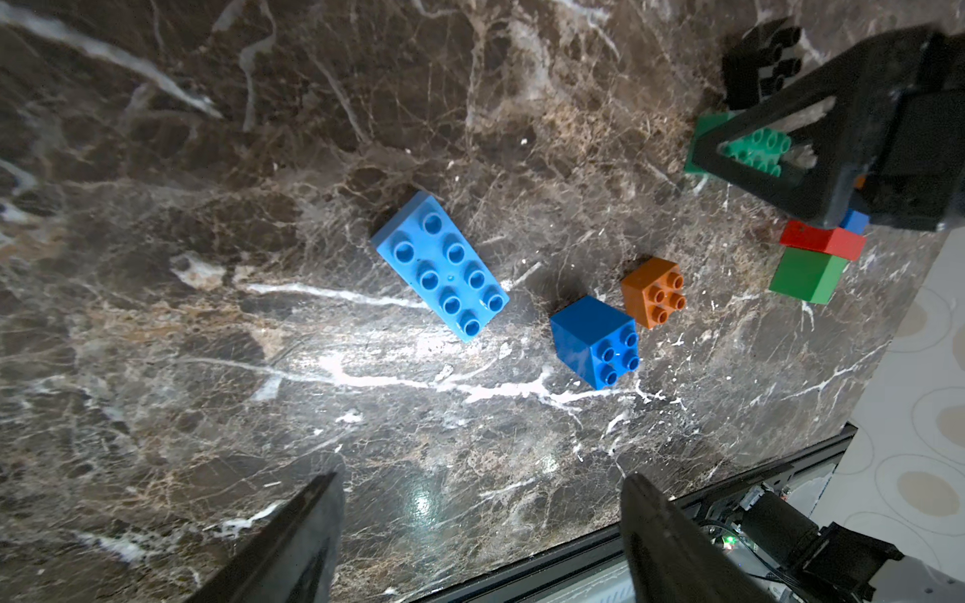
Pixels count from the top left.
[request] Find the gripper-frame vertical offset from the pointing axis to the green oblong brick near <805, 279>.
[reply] Go 2.6 cm down.
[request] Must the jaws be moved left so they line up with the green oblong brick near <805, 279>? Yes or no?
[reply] no
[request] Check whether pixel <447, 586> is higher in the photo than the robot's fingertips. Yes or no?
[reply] No.
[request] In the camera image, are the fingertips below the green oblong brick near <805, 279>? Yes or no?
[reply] Yes.
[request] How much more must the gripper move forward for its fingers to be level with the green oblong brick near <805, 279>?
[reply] I'd say 20.2 cm.
